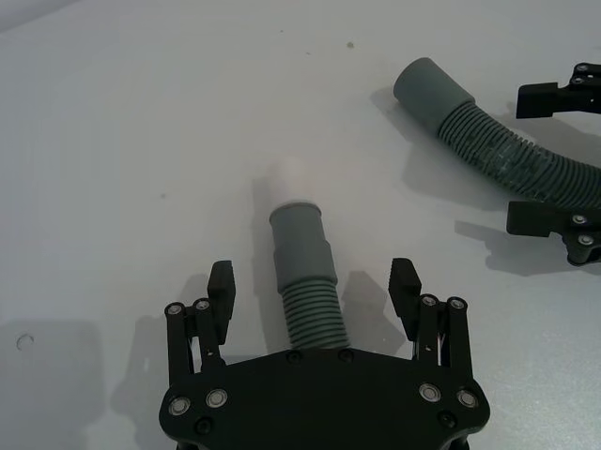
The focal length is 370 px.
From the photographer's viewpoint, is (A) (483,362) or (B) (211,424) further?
(A) (483,362)

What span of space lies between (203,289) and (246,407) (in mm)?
82

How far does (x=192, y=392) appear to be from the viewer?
9.9cm

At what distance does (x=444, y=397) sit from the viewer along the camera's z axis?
0.098 meters

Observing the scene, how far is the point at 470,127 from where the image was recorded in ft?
0.601

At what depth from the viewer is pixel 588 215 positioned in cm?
14.1

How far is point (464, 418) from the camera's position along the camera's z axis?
0.093 metres

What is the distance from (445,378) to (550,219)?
8.7 cm

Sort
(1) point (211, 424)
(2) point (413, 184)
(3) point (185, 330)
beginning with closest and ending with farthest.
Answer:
(1) point (211, 424) < (3) point (185, 330) < (2) point (413, 184)

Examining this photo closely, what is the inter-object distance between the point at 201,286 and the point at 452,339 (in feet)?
0.350

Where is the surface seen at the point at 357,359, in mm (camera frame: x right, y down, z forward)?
(16, 38, 105)

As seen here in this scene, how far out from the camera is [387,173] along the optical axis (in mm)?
198

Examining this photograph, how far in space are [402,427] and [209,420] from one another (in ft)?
0.159

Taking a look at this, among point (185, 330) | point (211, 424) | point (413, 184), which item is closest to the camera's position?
point (211, 424)

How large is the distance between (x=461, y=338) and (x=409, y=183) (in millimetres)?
94

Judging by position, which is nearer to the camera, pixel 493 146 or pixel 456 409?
pixel 456 409

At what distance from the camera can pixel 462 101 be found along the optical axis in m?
0.185

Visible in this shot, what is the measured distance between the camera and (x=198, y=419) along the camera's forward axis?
93mm

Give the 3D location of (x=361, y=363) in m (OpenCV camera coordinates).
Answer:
(0.017, 0.039, 0.104)

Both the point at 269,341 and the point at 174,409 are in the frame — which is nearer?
the point at 174,409

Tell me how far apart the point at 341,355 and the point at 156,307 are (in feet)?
0.315

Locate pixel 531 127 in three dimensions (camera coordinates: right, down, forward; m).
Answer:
(0.137, -0.058, 0.216)

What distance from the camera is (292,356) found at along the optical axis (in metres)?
0.107
